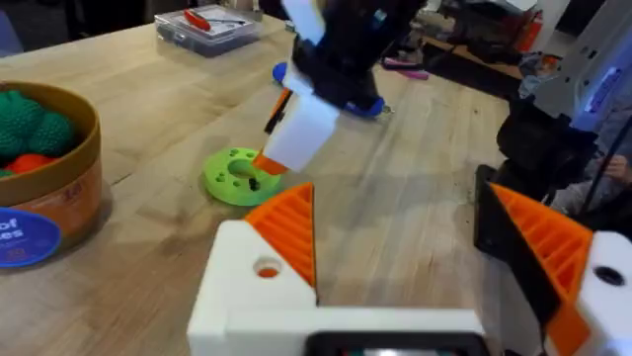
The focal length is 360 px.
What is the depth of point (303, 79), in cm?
25.9
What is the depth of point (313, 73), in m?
0.243
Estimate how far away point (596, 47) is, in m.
0.349
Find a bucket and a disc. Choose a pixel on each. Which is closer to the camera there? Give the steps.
Bucket: at (49, 188), depth ≈ 25.2 cm
Disc: at (241, 176), depth ≈ 42.9 cm
Comparison: 25.2 < 42.9
Answer: bucket
